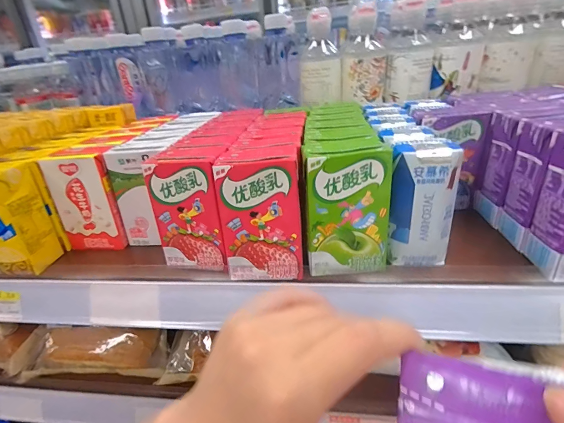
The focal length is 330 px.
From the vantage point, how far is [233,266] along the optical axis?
0.931 ft

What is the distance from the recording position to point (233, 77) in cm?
51.3

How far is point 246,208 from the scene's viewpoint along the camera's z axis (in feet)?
0.860

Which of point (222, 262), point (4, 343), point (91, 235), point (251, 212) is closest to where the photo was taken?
point (251, 212)

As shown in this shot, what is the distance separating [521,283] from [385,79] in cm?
33.6

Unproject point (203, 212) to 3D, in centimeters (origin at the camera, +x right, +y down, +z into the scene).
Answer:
(-6.8, 0.1, 28.0)

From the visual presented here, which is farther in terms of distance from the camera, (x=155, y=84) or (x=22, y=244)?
(x=155, y=84)

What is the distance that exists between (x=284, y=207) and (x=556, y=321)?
0.215 meters

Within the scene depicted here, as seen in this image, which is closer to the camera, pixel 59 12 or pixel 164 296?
pixel 164 296

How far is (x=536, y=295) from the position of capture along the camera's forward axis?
26.1cm

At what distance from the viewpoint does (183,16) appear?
1833 mm

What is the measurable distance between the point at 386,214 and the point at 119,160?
0.250 m

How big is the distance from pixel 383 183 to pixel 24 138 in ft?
1.329

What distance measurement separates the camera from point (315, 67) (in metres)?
0.482

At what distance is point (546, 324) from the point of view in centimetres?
25.7

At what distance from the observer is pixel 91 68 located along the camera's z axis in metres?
0.517

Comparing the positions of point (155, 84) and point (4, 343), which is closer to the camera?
point (4, 343)

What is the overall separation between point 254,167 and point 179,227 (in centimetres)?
9.8

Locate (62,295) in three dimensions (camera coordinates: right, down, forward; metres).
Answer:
(-0.212, 0.081, 0.304)

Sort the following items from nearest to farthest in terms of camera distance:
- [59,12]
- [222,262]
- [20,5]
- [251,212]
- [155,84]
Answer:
[251,212] → [222,262] → [155,84] → [20,5] → [59,12]

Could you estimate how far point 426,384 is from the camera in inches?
5.37

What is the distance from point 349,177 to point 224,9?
6.226ft

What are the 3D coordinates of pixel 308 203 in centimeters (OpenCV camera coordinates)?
(2.0, -0.6, 26.1)
